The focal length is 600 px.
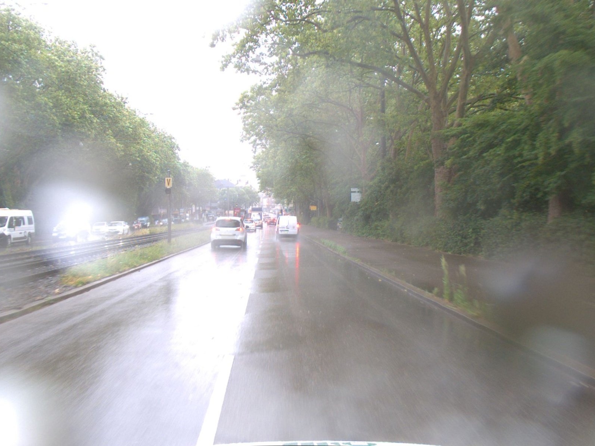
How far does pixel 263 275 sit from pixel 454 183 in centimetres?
1033

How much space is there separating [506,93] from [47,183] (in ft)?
202

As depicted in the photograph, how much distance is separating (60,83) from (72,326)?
49.8 meters

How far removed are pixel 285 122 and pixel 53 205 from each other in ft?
102

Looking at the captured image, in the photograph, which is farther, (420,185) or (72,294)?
(420,185)

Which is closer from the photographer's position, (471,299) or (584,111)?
(471,299)

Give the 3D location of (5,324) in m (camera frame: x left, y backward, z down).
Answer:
(4.20, -8.65, 1.39)

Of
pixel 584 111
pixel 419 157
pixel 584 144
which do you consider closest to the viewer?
pixel 584 144

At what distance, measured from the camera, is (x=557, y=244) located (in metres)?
15.7

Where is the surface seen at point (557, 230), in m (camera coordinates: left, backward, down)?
(-6.86, -15.80, 0.19)

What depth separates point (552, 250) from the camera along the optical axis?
629 inches

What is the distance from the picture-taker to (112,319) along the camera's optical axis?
9.10 metres

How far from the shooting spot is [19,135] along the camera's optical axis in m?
49.2

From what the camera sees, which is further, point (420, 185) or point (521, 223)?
point (420, 185)

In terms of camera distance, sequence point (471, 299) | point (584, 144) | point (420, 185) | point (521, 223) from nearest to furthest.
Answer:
point (471, 299) → point (584, 144) → point (521, 223) → point (420, 185)

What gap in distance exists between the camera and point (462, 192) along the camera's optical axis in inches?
961

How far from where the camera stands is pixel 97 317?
30.1ft

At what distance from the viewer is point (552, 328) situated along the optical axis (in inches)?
321

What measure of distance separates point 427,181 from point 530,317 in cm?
2206

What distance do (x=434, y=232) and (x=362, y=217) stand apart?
20306 mm

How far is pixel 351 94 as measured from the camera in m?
46.6

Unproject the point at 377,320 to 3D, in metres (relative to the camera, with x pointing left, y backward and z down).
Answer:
(-1.23, -9.29, 1.44)

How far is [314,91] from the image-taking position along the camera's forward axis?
39.7m
